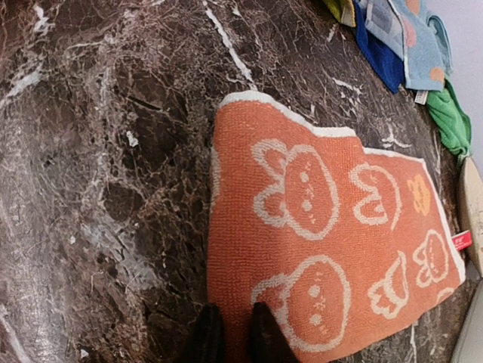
**Question:** Quick one: lateral offset from the jaws to the cloth near <329, 230>?
(A) left 0.05 metres (B) right 0.05 metres
**Answer:** (B) right 0.05 metres

**Question:** How far forward is the cloth near <329, 230>, measured from the fingertips along where the gripper points?
(A) 0.09 metres (B) 0.44 metres (C) 0.20 metres (D) 0.04 metres
**Answer:** (D) 0.04 metres

